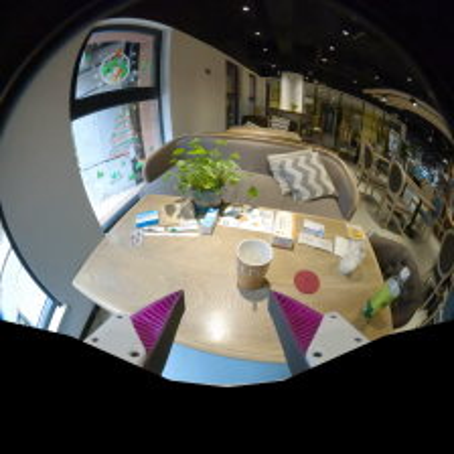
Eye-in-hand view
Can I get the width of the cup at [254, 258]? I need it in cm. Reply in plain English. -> The estimated width of the cup at [254, 258] is 7.2cm.
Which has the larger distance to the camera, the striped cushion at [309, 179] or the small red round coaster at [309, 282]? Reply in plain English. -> Comparing the striped cushion at [309, 179] with the small red round coaster at [309, 282], the object at greater depth is the striped cushion.
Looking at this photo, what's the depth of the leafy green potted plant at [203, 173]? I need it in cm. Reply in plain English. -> The leafy green potted plant at [203, 173] has a depth from the camera of 65.6cm.
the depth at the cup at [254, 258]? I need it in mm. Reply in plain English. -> From the viewpoint of this photo, the cup at [254, 258] is 493mm away.
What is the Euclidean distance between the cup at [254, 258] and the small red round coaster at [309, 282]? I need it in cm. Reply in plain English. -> Straight-line distance, the cup at [254, 258] to the small red round coaster at [309, 282]: 19.9cm.
